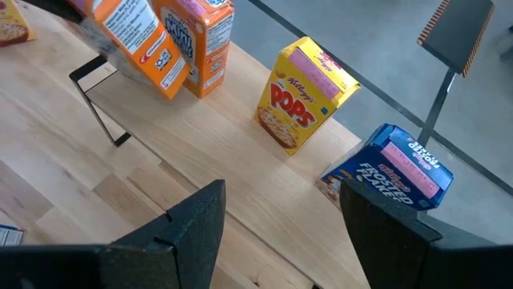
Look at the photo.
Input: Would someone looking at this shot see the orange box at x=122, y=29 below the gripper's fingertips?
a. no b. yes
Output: a. no
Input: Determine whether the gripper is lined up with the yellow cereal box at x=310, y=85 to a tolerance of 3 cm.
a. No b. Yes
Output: a. No
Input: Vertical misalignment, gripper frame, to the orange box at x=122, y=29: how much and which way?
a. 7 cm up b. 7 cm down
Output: a. 7 cm up
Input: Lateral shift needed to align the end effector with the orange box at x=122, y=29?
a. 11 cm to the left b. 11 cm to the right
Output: a. 11 cm to the left
